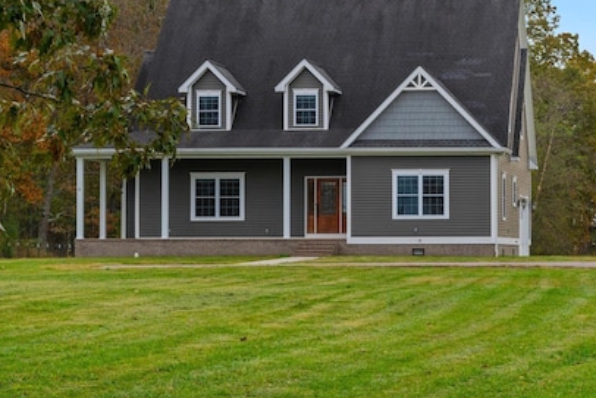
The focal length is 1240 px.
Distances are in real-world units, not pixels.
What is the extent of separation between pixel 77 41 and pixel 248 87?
3000 centimetres

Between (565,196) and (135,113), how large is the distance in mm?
46597

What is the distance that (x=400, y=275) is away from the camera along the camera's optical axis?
24.0 metres

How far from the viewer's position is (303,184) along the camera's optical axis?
37294 millimetres

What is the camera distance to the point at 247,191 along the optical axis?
3738 cm

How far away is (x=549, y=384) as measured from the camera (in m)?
11.0

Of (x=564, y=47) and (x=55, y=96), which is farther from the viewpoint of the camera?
(x=564, y=47)

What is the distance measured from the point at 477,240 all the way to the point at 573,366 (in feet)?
75.1

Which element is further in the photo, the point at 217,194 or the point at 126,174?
the point at 217,194

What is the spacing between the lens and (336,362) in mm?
12287

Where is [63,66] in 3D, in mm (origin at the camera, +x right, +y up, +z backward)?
(-1472, 833, -7849)

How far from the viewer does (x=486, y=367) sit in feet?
39.1

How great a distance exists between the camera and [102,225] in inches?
1493

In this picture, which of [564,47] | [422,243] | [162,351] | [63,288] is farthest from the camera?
[564,47]

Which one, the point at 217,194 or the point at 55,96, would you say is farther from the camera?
the point at 217,194

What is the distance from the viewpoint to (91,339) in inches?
543

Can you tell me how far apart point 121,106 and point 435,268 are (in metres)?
19.4

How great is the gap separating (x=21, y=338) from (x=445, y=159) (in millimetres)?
22354

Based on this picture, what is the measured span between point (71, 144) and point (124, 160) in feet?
1.52

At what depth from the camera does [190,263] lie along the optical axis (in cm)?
3071

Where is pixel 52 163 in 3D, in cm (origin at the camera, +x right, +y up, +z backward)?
(-168, 24, -855)

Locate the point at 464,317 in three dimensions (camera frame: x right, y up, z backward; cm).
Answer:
(219, -156, -1624)

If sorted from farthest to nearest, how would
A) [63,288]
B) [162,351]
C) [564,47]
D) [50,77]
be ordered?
[564,47], [63,288], [162,351], [50,77]
